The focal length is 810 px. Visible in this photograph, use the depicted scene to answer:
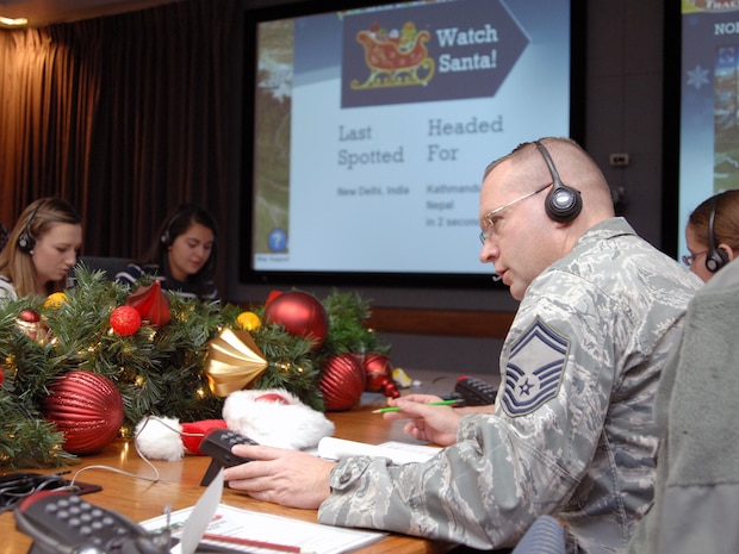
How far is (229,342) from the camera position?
5.53ft

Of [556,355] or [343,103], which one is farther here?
[343,103]

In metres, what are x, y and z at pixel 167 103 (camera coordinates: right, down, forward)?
(-1.30, -1.12, 5.25)

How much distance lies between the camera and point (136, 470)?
4.36 ft

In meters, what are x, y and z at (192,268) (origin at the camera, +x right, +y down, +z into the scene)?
(-0.80, -0.04, 3.70)

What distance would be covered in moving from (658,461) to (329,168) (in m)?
4.23

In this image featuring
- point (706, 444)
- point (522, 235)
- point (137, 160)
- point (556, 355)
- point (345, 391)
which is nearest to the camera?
point (706, 444)

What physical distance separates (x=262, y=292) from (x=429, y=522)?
3.96 metres

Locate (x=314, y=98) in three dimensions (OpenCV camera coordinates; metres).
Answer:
(-0.32, -1.04, 4.73)

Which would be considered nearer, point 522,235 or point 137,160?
point 522,235

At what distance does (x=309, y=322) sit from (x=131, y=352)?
1.59 ft

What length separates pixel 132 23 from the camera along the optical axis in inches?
211

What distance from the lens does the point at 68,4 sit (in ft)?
17.6

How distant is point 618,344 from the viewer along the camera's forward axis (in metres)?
1.06

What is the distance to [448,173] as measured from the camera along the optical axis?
4359 millimetres

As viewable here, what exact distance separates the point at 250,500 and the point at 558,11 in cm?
351

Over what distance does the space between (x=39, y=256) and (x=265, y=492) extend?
7.24 ft

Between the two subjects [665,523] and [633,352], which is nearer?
[665,523]

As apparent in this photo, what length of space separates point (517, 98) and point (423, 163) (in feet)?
2.01

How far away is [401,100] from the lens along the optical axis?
4483mm

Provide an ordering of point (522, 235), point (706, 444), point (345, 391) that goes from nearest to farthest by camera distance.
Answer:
1. point (706, 444)
2. point (522, 235)
3. point (345, 391)

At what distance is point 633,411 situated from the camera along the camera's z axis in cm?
109

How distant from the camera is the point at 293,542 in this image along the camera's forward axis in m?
0.98
